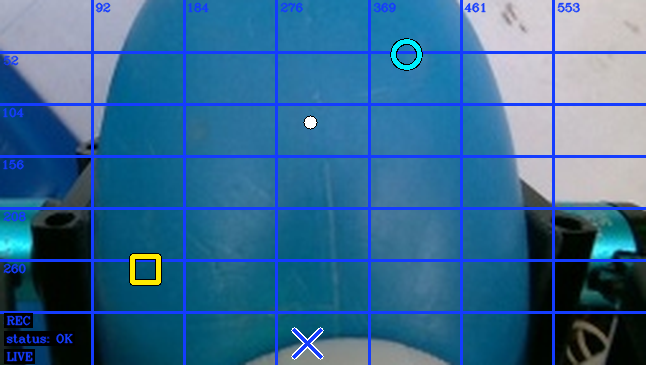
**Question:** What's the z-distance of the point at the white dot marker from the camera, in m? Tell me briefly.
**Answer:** It's about 0.072 m away.

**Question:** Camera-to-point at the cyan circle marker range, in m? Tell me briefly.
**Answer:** The depth is 0.079 m.

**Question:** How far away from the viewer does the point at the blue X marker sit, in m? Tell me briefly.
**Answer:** 0.066 m from the camera.

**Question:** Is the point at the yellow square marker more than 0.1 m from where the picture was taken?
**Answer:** no

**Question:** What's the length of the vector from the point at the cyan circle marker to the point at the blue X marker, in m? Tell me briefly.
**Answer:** roughly 0.041 m

